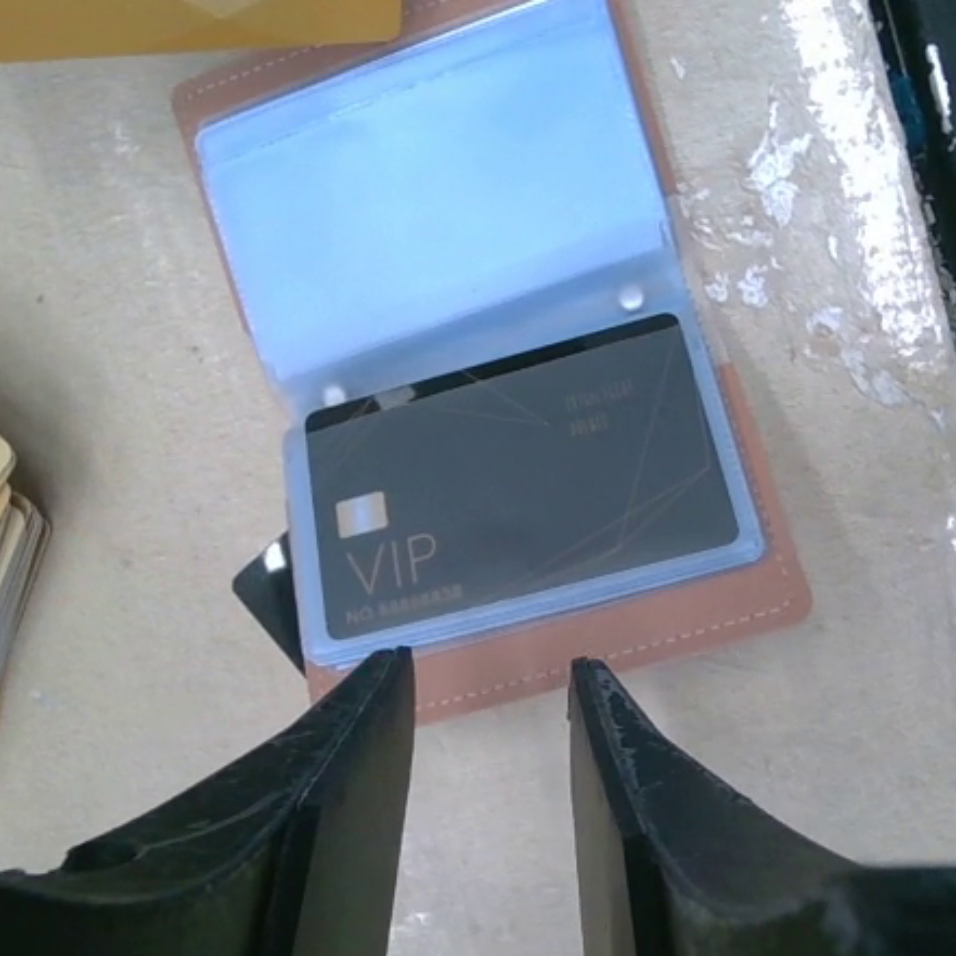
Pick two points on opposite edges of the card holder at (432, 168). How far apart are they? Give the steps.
Physical size ~ 9.5 cm
Opposite edges: (283, 396), (688, 292)
Size in pixels = sqrt((688 - 283)**2 + (396 - 292)**2) = 418 px
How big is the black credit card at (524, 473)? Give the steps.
Physical size ~ 8.5 cm
Opposite edges: (315, 528), (707, 426)
Size in pixels = sqrt((707 - 315)**2 + (528 - 426)**2) = 405 px
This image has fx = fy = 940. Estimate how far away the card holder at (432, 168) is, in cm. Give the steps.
Depth = focal length * physical size / size in pixels = 940 * 9.5 / 418 = 21.4 cm
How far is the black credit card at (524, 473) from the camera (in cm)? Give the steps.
Depth = focal length * physical size / size in pixels = 940 * 8.5 / 405 = 19.7 cm
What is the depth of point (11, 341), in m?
0.23
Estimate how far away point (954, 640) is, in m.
0.21
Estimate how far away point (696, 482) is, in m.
0.18
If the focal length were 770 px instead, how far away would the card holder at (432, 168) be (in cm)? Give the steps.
Depth = focal length * physical size / size in pixels = 770 * 9.5 / 418 = 17.5 cm
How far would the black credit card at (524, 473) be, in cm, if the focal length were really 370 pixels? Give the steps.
Depth = focal length * physical size / size in pixels = 370 * 8.5 / 405 = 7.8 cm
